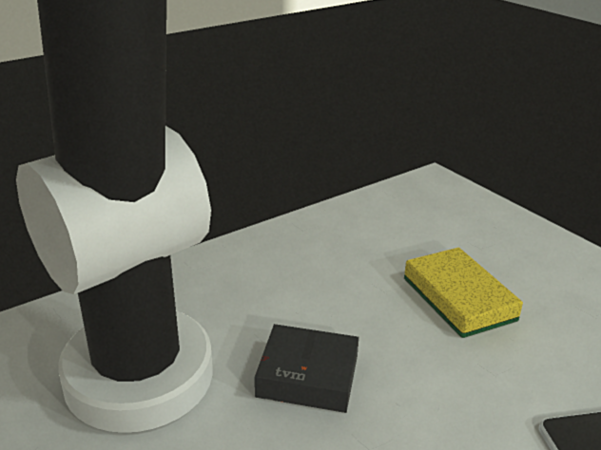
Farther one, the box @ (307, 367) or the sponge @ (462, 291)?
The sponge
How far would I have to move to get from the box @ (307, 367) to the sponge @ (462, 291) in a straight line?
Approximately 20.4 centimeters
Measure the straight-line distance from the point at (139, 243) to the point at (344, 346).
Approximately 23.6 centimeters
Could you estimate how far the point at (429, 215) is from the camera?
Approximately 90.5 centimeters
Along the viewing direction, how far away is the point at (344, 346)?
Approximately 63.8 centimeters
Depth to the point at (69, 79), please.
Approximately 42.4 centimeters
How far is the point at (133, 287) from where the picture was taken?
Approximately 53.3 centimeters
